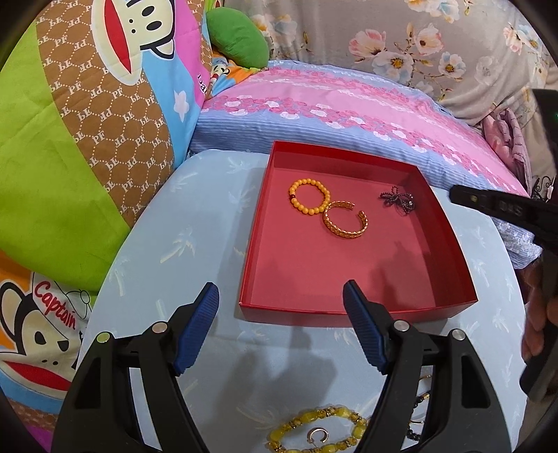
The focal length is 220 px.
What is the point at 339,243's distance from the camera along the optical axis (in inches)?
9.56

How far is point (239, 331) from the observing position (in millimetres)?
175

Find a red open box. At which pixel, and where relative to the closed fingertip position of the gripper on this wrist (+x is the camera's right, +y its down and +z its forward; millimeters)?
(450, 240), offset (213, -17, 73)

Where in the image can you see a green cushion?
[237,38]

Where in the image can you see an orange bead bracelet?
[309, 196]

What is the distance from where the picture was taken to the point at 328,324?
6.60 inches

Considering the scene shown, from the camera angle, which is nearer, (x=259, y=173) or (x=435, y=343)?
(x=435, y=343)

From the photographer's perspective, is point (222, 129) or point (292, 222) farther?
point (222, 129)

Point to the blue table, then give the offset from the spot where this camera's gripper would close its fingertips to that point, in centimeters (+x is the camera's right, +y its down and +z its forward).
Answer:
(209,244), offset (-7.8, -1.4, 10.2)

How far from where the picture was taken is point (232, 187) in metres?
0.30

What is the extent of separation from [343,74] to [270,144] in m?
0.75

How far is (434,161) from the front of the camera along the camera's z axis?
0.35 m

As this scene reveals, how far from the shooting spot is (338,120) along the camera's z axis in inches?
15.78

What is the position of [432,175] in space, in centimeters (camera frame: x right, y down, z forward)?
(32.3, -10.7, 35.9)

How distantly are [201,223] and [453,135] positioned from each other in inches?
32.94

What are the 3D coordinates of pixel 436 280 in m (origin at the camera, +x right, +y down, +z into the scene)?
(0.199, 0.068, 0.211)

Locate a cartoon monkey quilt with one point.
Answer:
[87, 122]

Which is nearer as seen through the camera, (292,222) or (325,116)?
(292,222)

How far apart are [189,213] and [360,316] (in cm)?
23.9

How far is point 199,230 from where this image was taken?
0.24 meters

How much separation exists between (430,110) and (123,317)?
45.27 inches

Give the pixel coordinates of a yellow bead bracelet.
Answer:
[316, 432]

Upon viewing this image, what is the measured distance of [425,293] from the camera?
0.20m
